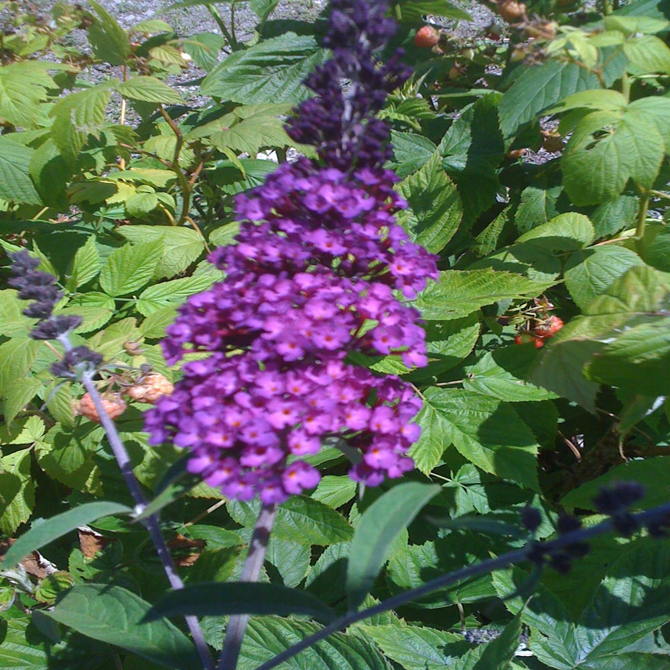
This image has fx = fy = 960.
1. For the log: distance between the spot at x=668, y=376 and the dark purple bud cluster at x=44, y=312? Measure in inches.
8.5 in
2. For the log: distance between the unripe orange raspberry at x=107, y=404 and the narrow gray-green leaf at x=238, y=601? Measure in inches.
4.4 in
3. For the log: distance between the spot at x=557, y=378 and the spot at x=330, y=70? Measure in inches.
5.8 in
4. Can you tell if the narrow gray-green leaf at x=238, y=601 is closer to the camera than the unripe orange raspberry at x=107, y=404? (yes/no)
Yes
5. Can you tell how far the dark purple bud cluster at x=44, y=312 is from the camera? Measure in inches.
13.0 in
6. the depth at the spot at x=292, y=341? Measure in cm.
27.4 cm
